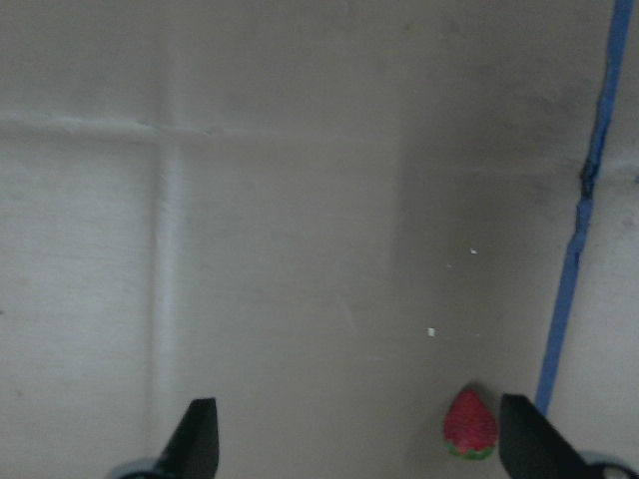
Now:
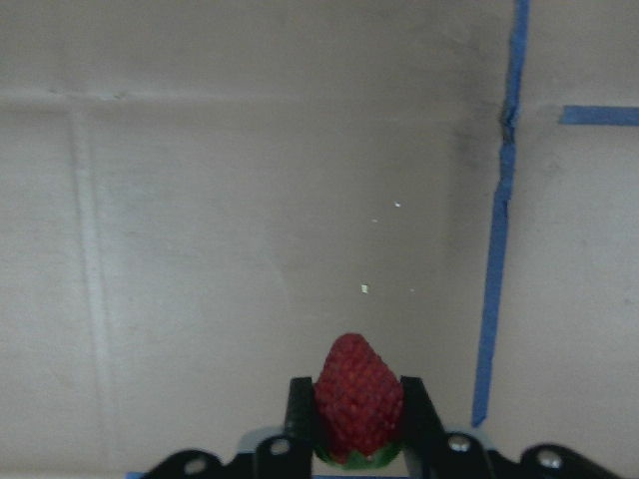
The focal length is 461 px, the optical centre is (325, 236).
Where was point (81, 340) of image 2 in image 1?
[141, 370]
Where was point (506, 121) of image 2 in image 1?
[587, 177]
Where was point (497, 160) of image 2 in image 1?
[574, 214]
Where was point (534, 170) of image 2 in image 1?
[608, 226]
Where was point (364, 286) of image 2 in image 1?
[431, 330]
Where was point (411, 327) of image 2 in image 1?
[474, 371]
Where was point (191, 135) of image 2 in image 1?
[275, 172]
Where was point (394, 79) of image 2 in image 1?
[483, 130]
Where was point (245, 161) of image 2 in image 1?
[327, 201]
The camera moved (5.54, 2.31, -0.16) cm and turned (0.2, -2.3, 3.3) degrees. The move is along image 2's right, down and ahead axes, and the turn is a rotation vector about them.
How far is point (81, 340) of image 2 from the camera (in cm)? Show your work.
Match in image 1: (141, 370)
Lens distortion: small
With the camera's turn undone = (141, 370) rotated by (-0.2, 2.3, -3.3) degrees = (170, 379)
Shift in x = 170 - 81 = 89 px
Pixels from centre = 170 - 325 = -155 px
Depth = (focal length · move right - pixels from centre · move ahead) / shift = (461 · 5.54 - (-155) · (-0.16)) / 89 = (2553.94 - 24.8) / 89 = 2529.14 / 89 = 28.4 cm
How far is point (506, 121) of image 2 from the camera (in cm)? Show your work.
Match in image 1: (587, 177)
Lens distortion: small
With the camera's turn undone = (587, 177) rotated by (-0.2, 2.3, -3.3) degrees = (608, 161)
Shift in x = 608 - 506 = 102 px
Pixels from centre = 608 - 325 = 283 px
Depth = (focal length · move right - pixels from centre · move ahead) / shift = (461 · 5.54 - 283 · (-0.16)) / 102 = (2553.94 - (-45.28)) / 102 = 2599.22 / 102 = 25.5 cm
